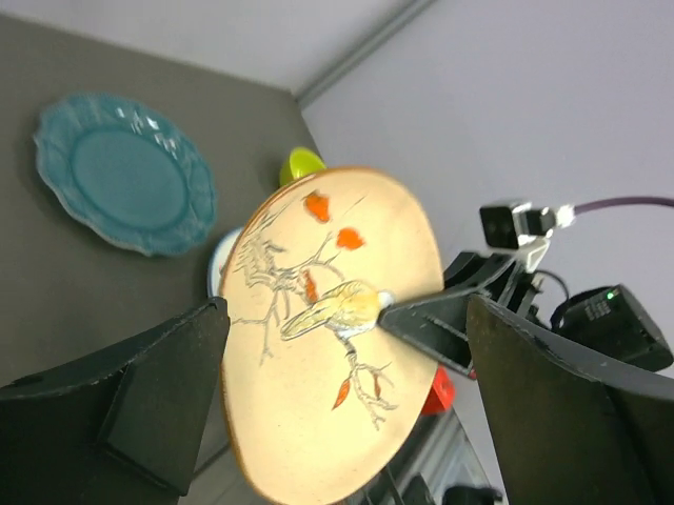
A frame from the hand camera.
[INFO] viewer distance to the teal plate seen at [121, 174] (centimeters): 46.6
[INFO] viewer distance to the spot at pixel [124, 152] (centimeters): 48.1
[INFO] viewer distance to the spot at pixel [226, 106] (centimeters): 68.0
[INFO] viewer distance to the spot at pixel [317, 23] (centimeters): 70.3
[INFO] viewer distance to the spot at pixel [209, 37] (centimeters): 62.1
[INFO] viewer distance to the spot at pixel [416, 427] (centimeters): 73.1
